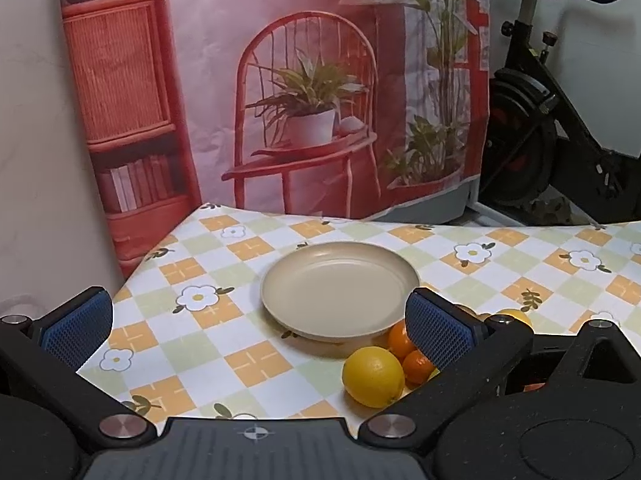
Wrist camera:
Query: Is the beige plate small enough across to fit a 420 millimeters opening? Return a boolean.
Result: True
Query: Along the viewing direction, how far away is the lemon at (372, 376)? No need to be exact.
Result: 380 millimeters
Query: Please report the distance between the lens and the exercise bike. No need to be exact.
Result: 1399 millimeters
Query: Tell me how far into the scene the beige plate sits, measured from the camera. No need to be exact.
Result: 570 millimeters
